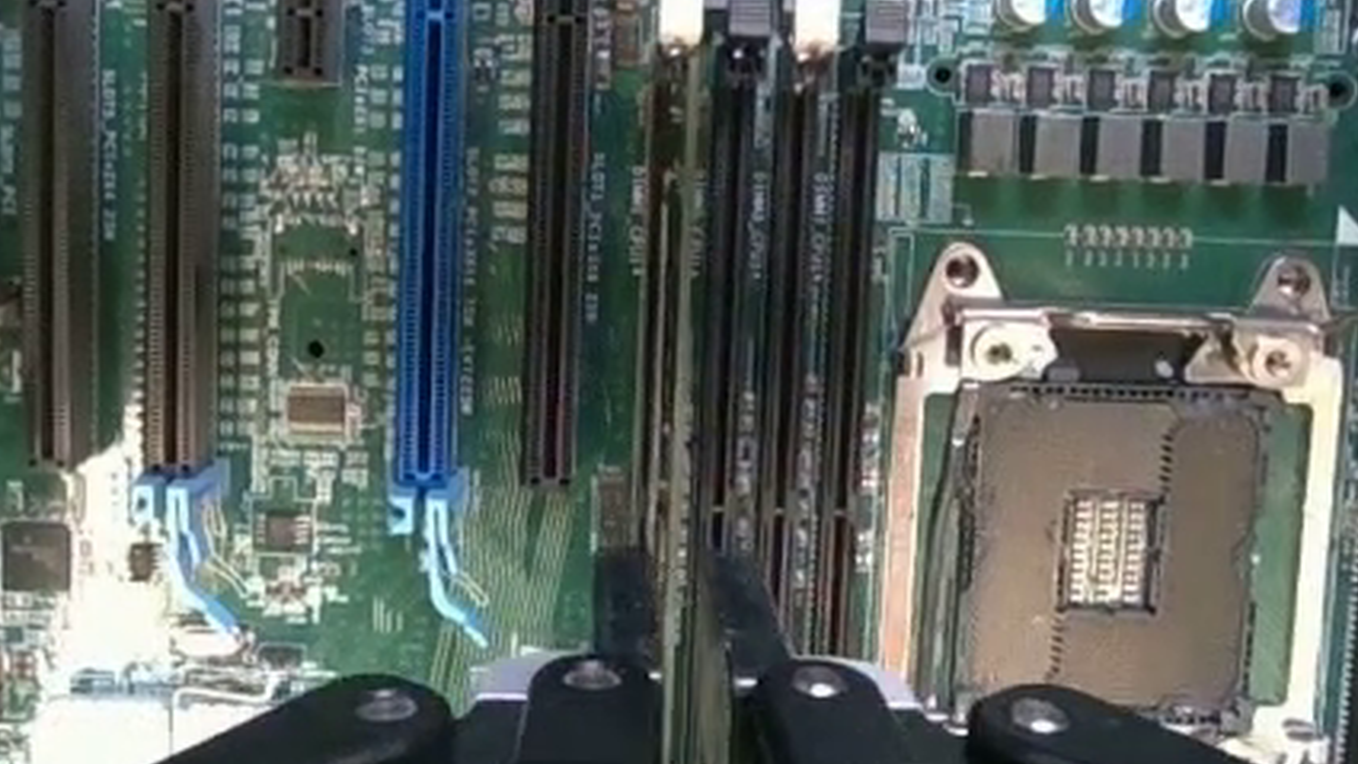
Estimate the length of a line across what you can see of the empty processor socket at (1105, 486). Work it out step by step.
Physical span ~ 7.3 cm
Endpoints: (909, 472), (1329, 502)
Span in pixels = sqrt((1329 - 909)**2 + (502 - 472)**2) = 421 px
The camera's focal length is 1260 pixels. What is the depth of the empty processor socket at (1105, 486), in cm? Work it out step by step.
Depth = focal length * physical span / span in pixels = 1260 * 7.3 / 421 = 21.8 cm
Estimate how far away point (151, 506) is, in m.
0.197
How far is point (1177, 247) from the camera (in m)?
0.209
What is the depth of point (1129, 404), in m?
0.209
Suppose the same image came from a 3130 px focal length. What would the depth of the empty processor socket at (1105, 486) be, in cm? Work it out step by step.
Depth = focal length * physical span / span in pixels = 3130 * 7.3 / 421 = 54.3 cm
